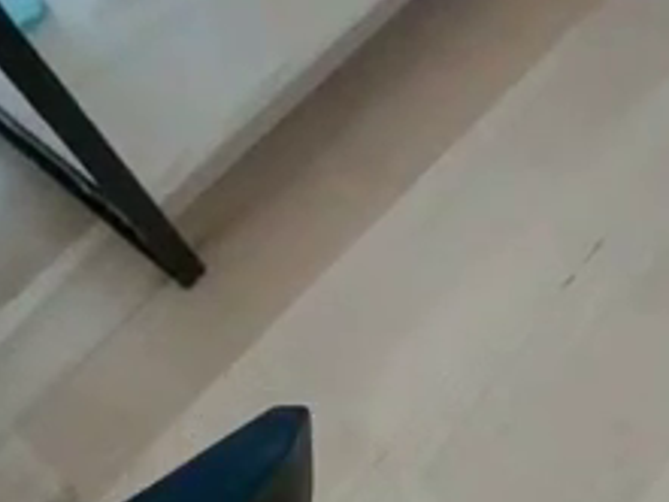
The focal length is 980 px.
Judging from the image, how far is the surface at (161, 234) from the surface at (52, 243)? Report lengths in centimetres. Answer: 7.6
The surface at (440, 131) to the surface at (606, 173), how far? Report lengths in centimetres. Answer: 7.0
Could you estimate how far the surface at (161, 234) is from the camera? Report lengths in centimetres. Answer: 35.8
